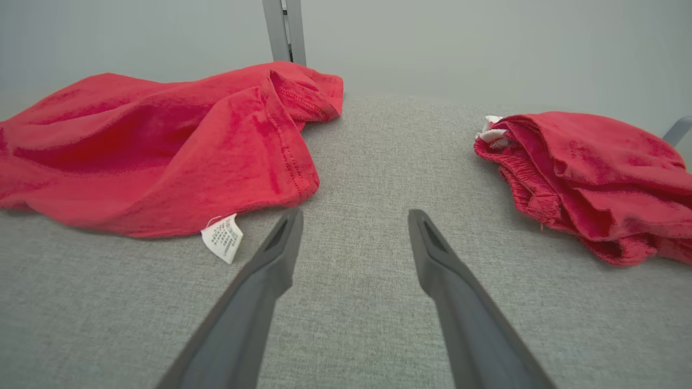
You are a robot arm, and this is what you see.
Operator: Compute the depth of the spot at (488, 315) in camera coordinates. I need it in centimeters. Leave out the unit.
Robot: 6.5
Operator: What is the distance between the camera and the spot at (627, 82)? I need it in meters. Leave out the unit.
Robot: 0.574
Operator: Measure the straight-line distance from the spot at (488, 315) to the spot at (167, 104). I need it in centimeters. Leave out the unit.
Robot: 23.7
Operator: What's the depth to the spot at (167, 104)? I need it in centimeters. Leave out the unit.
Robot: 19.9
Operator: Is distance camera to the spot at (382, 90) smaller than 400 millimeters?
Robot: no
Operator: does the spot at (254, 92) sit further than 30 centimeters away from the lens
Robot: no
